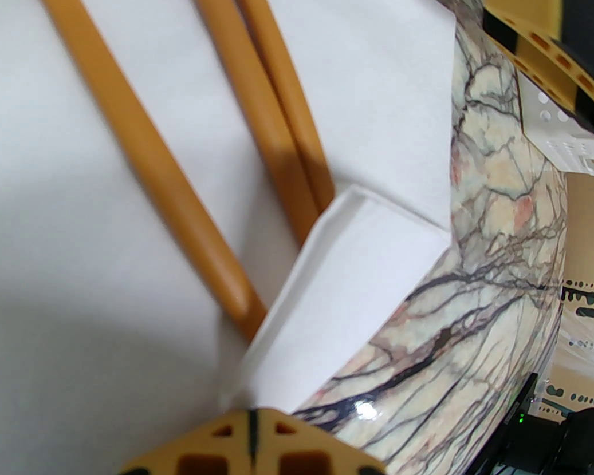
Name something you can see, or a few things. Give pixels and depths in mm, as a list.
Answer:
- white napkin (34, 239): 57 mm

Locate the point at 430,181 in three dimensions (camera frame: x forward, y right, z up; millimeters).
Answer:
(143, 53, 22)

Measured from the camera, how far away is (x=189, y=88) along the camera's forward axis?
0.246 feet

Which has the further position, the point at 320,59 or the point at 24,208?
the point at 320,59

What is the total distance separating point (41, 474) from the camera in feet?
0.187

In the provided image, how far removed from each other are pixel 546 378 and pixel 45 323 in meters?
0.705

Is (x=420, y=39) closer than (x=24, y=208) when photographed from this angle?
No

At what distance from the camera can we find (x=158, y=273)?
75 millimetres

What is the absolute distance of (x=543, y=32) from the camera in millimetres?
92

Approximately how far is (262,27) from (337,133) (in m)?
0.037

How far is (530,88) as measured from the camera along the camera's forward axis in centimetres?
23.0

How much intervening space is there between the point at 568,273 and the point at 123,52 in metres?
0.682

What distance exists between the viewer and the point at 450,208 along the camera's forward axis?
157mm

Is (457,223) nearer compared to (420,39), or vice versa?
(420,39)

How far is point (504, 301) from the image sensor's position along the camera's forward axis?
232mm

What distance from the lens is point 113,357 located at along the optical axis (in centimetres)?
6.9

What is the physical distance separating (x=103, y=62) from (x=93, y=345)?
56 mm

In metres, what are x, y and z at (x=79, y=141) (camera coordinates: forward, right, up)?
(0.061, -0.040, 0.018)
